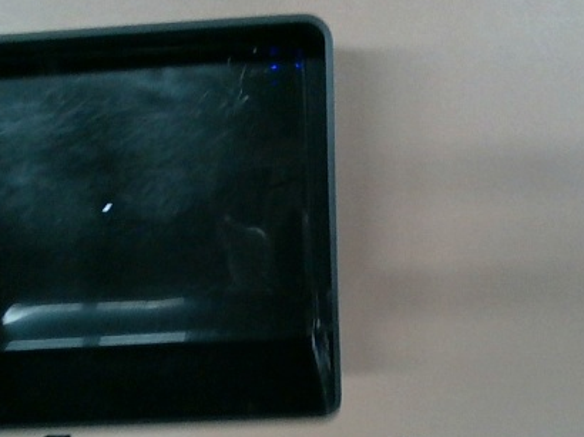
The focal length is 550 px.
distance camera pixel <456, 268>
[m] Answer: 0.425 m
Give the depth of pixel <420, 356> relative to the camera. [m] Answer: 0.446 m
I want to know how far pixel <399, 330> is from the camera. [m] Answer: 0.439 m
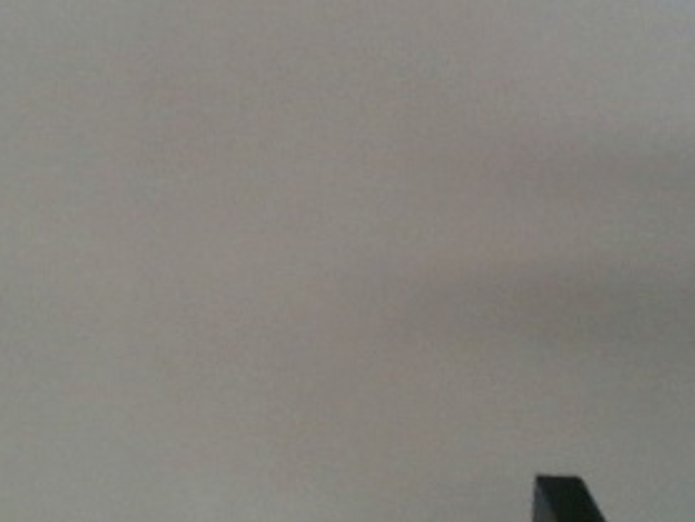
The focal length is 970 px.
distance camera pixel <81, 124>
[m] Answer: 0.546 m
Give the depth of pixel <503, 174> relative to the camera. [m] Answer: 0.570 m
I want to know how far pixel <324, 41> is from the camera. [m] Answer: 0.538 m
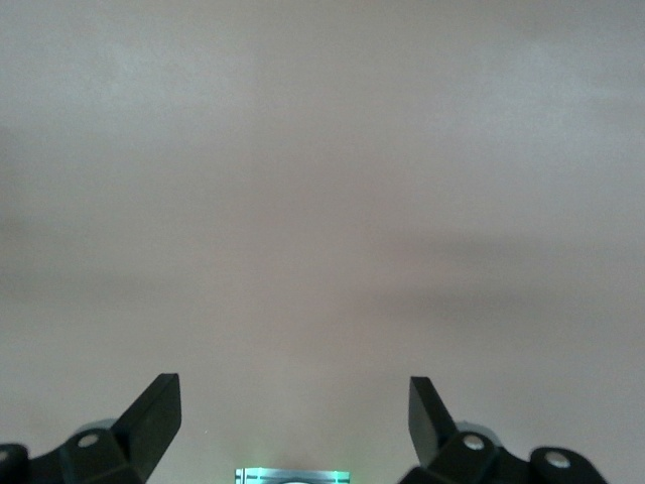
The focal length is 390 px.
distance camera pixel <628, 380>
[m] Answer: 0.631 m
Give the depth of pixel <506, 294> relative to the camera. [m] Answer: 0.588 m
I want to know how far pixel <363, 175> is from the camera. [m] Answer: 0.537 m
